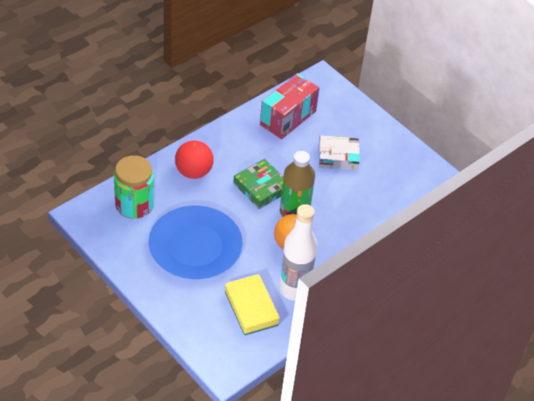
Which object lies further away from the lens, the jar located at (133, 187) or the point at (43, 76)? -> The point at (43, 76).
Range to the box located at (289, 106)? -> Approximately 2.43 m.
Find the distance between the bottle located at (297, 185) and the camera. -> Approximately 2.24 m.
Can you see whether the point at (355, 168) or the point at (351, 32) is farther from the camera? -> The point at (351, 32).
